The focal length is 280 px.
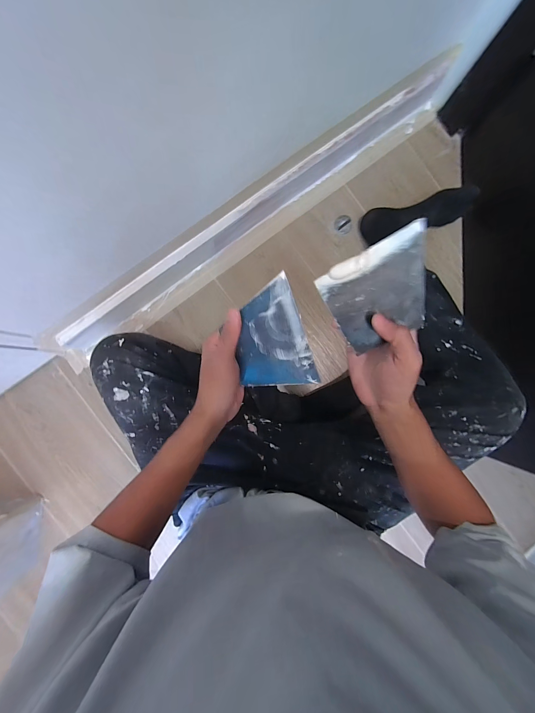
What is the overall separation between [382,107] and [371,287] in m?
0.567

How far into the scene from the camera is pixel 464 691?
17.2cm

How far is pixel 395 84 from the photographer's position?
1.824 ft

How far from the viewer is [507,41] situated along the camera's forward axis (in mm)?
504

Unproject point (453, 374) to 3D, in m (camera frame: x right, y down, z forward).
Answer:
(0.333, 0.033, 0.501)

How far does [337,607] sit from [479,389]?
42.1 cm

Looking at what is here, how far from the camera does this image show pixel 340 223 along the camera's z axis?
2.192 ft

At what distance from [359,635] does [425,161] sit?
2.952 feet

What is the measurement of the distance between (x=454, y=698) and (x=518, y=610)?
11.3cm

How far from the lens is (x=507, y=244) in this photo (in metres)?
0.630

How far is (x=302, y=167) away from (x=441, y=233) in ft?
1.246

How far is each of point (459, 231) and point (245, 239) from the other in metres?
0.527

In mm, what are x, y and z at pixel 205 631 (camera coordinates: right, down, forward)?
(-47, 210, 213)

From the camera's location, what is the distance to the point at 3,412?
0.601 meters

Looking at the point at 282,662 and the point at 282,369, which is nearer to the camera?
the point at 282,662

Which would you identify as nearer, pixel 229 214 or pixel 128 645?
pixel 128 645

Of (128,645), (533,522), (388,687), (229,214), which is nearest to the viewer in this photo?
(388,687)

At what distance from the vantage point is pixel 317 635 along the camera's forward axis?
20.6cm

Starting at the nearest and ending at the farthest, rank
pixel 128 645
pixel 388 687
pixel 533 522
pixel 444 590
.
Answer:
pixel 388 687 → pixel 128 645 → pixel 444 590 → pixel 533 522

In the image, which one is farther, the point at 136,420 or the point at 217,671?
the point at 136,420

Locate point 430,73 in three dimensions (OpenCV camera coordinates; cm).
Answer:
(34.2, -59.5, 58.5)

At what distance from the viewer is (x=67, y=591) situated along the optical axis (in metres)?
0.246

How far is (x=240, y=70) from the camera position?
50.4 cm
